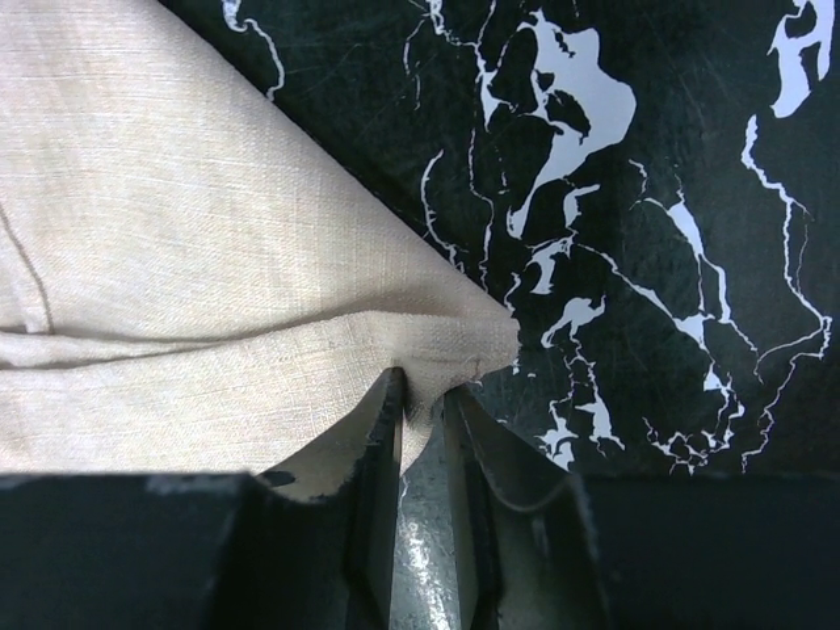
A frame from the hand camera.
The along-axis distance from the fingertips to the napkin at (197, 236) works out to 0.037 m.
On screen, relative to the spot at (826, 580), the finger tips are higher.
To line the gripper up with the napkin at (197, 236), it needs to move 0.067 m left.
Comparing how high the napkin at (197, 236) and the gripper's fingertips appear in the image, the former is higher.
